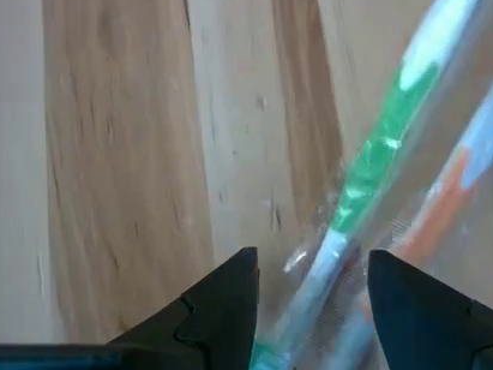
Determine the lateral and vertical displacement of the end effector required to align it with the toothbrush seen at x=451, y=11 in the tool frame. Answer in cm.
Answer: Move 5.0 cm to the right and 7.3 cm up.
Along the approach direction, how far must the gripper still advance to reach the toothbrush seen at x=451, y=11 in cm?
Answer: 5.3 cm in the pointing direction.
